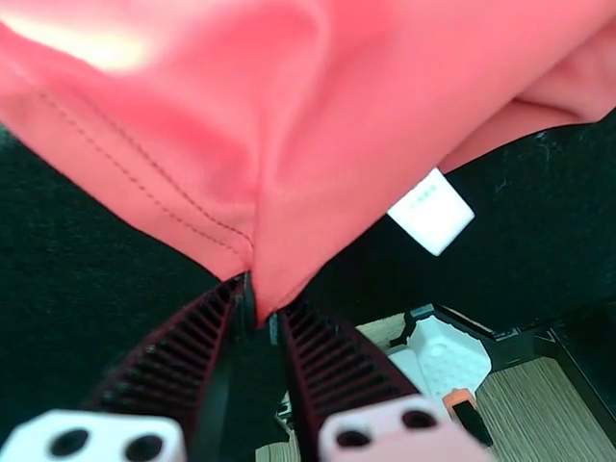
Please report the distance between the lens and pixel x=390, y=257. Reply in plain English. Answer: 20.1 cm or so.
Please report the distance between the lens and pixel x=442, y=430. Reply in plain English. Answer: 7.4 cm or so.
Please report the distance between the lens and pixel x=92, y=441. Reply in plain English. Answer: 6.9 cm or so.
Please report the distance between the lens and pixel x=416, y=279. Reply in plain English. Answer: 21.2 cm or so.
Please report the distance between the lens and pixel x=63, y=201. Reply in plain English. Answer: 16.4 cm or so.
